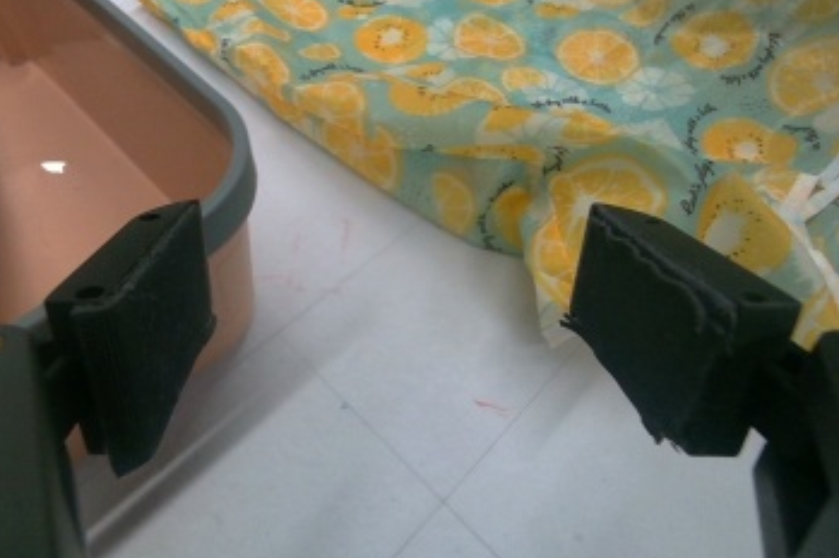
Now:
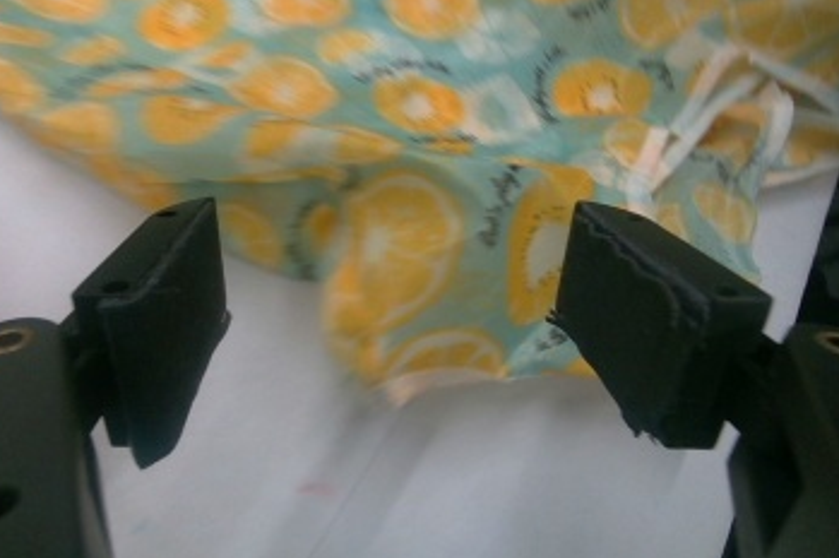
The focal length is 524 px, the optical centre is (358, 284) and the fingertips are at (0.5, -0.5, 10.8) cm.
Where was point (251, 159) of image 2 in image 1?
[489, 132]
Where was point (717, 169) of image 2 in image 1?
out of view
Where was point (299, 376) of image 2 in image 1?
[478, 319]
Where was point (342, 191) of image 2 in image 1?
[545, 171]
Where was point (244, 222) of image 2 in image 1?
[450, 189]
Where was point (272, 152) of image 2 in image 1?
[511, 128]
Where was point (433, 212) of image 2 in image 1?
[638, 187]
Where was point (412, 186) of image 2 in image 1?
[618, 168]
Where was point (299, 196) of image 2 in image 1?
[502, 173]
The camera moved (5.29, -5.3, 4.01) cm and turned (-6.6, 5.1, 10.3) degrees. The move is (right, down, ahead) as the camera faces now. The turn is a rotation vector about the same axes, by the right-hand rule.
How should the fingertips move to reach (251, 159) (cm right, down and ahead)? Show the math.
Same point in image 1: (489, 132)
Lens distortion: small
Corrected for the turn = (489, 132) rotated by (6.6, -5.1, -10.3) degrees = (410, 50)
Disparity in x = 410 - 251 = 159 px
Pixels from centre = 410 - 358 = 52 px
Depth = (focal length * move right - pixels from centre * move ahead) / disparity = (524 * 5.29 - 52 * 4.01) / 159 = (2771.96 - 208.52) / 159 = 2563.44 / 159 = 16.1 cm
Right of the camera = (x - centre x) * depth / focal length = (251 - 358) * 16.1 / 524 = -3.3 cm
Down from the camera = (y - centre y) * depth / focal length = (159 - 284) * 16.1 / 524 = -3.8 cm
Offset = (right, down, depth) - fingertips = (-3.3, -3.8, 16.1) - (0.5, -0.5, 10.8) = (-3.8, -3.3, 5.3) cm
Would the fingertips close on that exact spot? no
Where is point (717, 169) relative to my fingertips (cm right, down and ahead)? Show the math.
Same point in image 1: out of view, so can't triangulate
Depth: about 22.3 cm
Right of the camera: about 15.5 cm
Down from the camera: about -4.9 cm
Offset = (right, down, depth) - fingertips = (15.5, -4.9, 22.3) - (0.5, -0.5, 10.8) = (15.0, -4.4, 11.5) cm
Would the fingertips close on that exact spot? no
